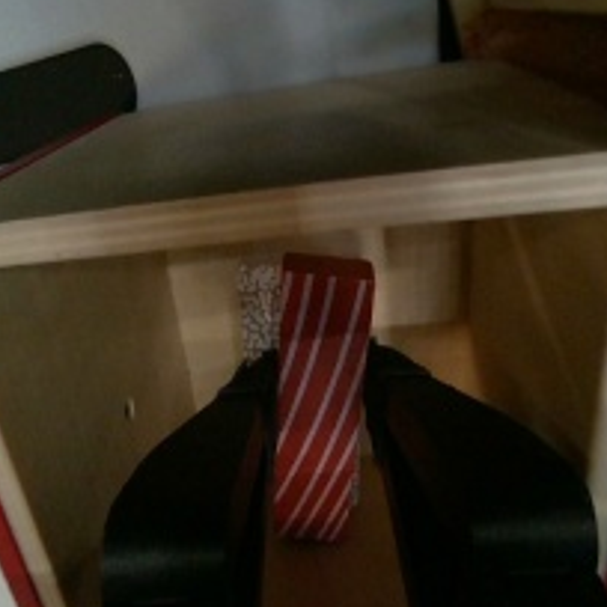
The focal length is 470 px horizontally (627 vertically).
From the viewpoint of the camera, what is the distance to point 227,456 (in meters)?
0.09

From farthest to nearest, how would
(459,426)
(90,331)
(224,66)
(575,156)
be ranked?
(224,66) > (90,331) > (459,426) > (575,156)

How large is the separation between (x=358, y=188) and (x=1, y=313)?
0.07 m

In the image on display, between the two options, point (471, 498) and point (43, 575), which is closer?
point (471, 498)

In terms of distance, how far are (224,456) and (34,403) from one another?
0.153 feet

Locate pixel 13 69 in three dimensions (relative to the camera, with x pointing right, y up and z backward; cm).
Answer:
(-10.0, 6.0, -15.8)

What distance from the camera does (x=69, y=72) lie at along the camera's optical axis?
0.16m

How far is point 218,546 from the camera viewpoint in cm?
7.0

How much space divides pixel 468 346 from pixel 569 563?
0.11 metres

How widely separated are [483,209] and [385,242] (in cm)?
9.6

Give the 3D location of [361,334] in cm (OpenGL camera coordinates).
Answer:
(1.6, -0.6, -12.8)

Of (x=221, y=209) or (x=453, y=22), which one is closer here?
(x=221, y=209)

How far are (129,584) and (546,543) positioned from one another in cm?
6.3

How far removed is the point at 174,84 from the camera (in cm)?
15.8

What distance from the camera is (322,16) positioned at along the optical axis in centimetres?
14.9

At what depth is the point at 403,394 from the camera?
10.7 cm

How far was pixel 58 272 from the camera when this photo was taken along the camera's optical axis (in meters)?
0.11

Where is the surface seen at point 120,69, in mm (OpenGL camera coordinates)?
(-62, 59, -156)

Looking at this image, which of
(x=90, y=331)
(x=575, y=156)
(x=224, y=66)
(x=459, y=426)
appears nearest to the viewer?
(x=575, y=156)

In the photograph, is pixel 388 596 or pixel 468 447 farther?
pixel 388 596

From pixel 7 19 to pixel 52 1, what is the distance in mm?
17

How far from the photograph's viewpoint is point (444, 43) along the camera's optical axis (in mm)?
151

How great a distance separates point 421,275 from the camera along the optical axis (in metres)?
0.17
